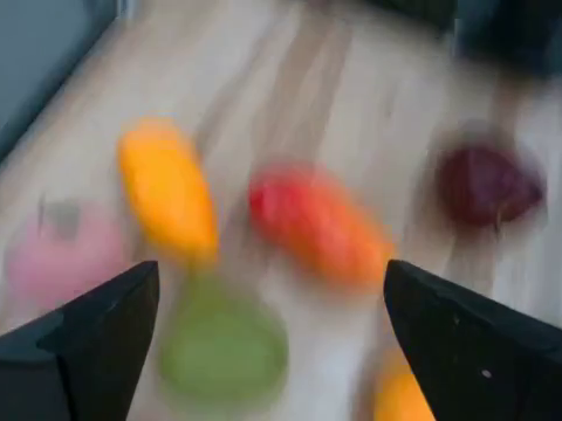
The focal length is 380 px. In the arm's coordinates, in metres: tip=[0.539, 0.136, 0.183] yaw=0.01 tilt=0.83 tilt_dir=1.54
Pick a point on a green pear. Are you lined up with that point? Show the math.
Green pear: pixel (223, 349)
Where the gripper would land if lowered vertically: (235, 353)
Offset right in the image: about -0.009 m
Offset up in the image: about 0.003 m
Image right, in the arm's axes = (cos(yaw), sin(yaw)) = (cos(0.01), sin(0.01)) = (1.000, 0.010)
Image up, in the arm's axes = (-sin(yaw), cos(yaw)) = (-0.010, 1.000)
Move = offset right * image right + offset up * image up = -0.009 * (1.000, 0.010) + 0.003 * (-0.010, 1.000) = (-0.009, 0.003) m
Target = tip + move = (0.539, 0.136) + (-0.009, 0.003) = (0.530, 0.139) m
Length of the move = sqrt((-0.009)^2 + 0.003^2) = 0.009 m
Lined up (within 0.02 m)? 0.009 < 0.02, so yes
